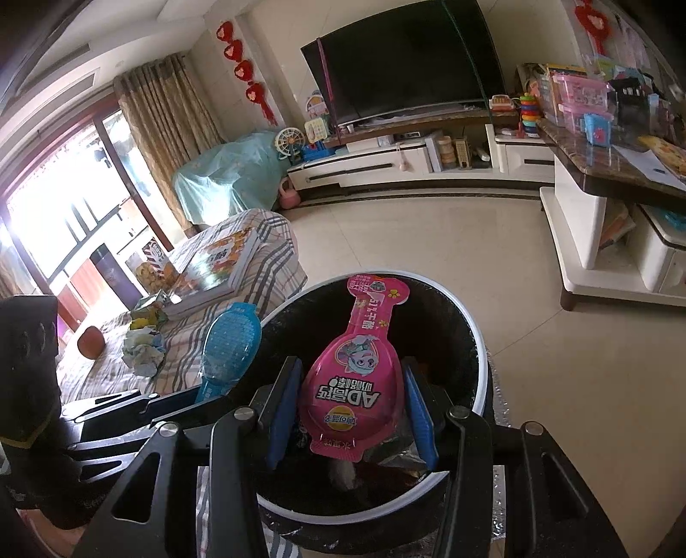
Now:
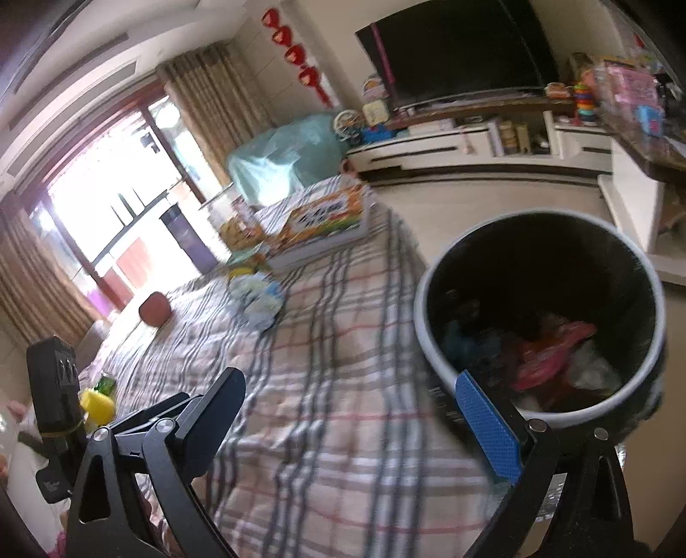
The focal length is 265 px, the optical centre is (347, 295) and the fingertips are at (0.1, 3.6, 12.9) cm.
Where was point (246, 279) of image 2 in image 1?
[134, 334]
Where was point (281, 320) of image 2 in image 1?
[162, 370]
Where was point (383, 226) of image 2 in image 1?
[253, 277]
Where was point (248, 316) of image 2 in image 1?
[136, 366]
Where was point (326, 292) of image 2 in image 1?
[191, 347]
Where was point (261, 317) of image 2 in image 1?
[145, 367]
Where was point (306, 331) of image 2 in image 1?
[172, 384]
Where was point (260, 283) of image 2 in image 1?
[147, 336]
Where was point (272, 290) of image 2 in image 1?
[157, 342]
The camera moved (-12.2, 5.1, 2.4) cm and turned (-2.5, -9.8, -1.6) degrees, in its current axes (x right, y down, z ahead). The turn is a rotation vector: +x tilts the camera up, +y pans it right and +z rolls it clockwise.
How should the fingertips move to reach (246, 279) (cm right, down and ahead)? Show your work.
Same point in image 1: (134, 334)
Lens distortion: too large to triangulate
Depth by eye ≈ 29.2 cm
Right of the camera ≈ -11.8 cm
Down from the camera ≈ -1.8 cm
From the fingertips = (right, down, depth) − fingertips = (-11.8, -1.8, 29.2) − (0.1, 3.6, 12.9) = (-11.9, -5.4, 16.3) cm
Is that point where the fingertips would close? no
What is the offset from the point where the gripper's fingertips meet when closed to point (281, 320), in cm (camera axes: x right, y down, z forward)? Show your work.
Same point in image 1: (162, 370)
Lens distortion: too large to triangulate
Depth by eye ≈ 29.6 cm
Right of the camera ≈ -7.6 cm
Down from the camera ≈ 2.9 cm
From the fingertips = (right, down, depth) − fingertips = (-7.6, 2.9, 29.6) − (0.1, 3.6, 12.9) = (-7.7, -0.7, 16.7) cm
Is that point where the fingertips would close? no
